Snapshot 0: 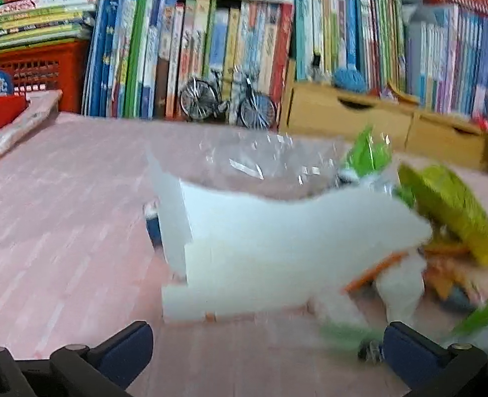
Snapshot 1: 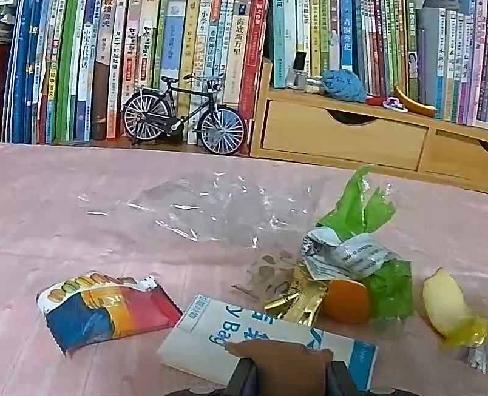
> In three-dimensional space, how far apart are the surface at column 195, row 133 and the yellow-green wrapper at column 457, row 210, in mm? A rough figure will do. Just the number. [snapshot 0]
392
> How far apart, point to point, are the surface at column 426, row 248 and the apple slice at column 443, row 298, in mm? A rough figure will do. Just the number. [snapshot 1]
114
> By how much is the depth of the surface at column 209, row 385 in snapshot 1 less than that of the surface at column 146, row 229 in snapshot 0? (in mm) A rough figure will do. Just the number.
72
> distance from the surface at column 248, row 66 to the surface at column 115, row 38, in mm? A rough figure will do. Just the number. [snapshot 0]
242
